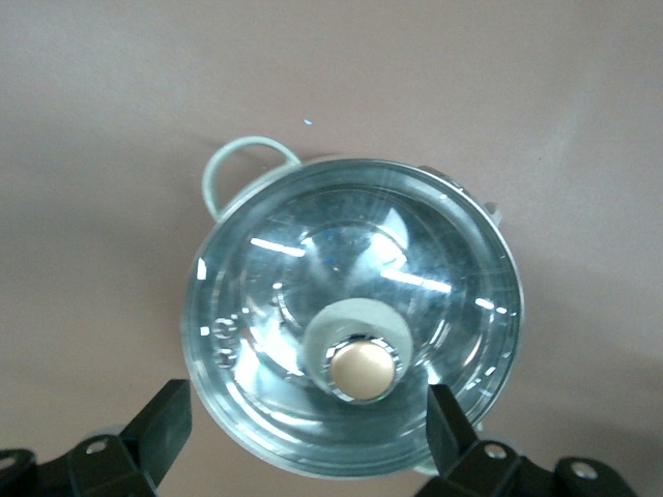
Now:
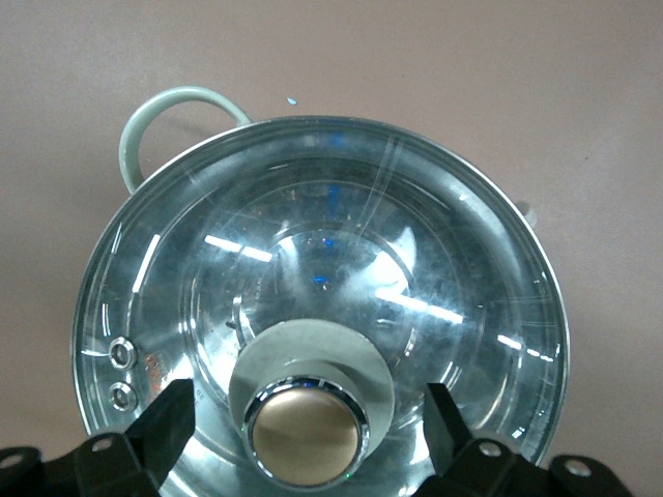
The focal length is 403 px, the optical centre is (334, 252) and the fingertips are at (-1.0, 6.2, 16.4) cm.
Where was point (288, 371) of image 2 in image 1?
[346, 332]
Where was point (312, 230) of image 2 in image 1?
[330, 228]
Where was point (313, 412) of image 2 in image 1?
[365, 355]
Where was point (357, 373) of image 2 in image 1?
[388, 330]
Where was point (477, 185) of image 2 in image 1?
[454, 196]
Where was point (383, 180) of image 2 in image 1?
[385, 191]
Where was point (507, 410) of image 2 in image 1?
[483, 352]
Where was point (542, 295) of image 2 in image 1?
[504, 267]
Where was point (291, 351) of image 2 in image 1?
[344, 319]
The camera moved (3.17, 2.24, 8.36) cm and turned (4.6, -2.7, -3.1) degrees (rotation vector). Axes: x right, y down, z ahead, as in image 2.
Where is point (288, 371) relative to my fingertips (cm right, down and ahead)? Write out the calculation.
Same point in image 1: (346, 332)
Lens distortion: small
Corrected for the turn = (346, 332) rotated by (-4.6, 2.7, 3.1) degrees = (360, 368)
Disparity in x = 360 − 288 = 72 px
Pixels from centre = 360 − 334 = 26 px
Depth = (focal length × move right − pixels from centre × move ahead) ÷ disparity = (403 × 3.17 − 26 × 8.36) ÷ 72 = (1277.51 − 217.36) ÷ 72 = 1060.15 ÷ 72 = 14.7 cm
Right of the camera = (x − centre x) × depth ÷ focal length = (288 − 334) × 14.7 ÷ 403 = -1.7 cm
Down from the camera = (y − centre y) × depth ÷ focal length = (371 − 252) × 14.7 ÷ 403 = 4.3 cm
From the fingertips = (right, down, depth) − fingertips = (-1.7, 4.3, 14.7) − (-1.0, 6.2, 16.4) = (-0.7, -1.9, -1.7) cm
Would the fingertips close on that exact spot? no
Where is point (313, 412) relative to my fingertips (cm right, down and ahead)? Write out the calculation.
Same point in image 1: (365, 355)
Lens distortion: small
Corrected for the turn = (365, 355) rotated by (-4.6, 2.7, 3.1) degrees = (379, 393)
Disparity in x = 379 − 313 = 66 px
Pixels from centre = 379 − 334 = 45 px
Depth = (focal length × move right − pixels from centre × move ahead) ÷ disparity = (403 × 3.17 − 45 × 8.36) ÷ 66 = (1277.51 − 376.2) ÷ 66 = 901.31 ÷ 66 = 13.7 cm
Right of the camera = (x − centre x) × depth ÷ focal length = (313 − 334) × 13.7 ÷ 403 = -0.7 cm
Down from the camera = (y − centre y) × depth ÷ focal length = (412 − 252) × 13.7 ÷ 403 = 5.4 cm
From the fingertips = (right, down, depth) − fingertips = (-0.7, 5.4, 13.7) − (-1.0, 6.2, 16.4) = (0.3, -0.8, -2.7) cm
Would the fingertips close on that exact spot? maybe
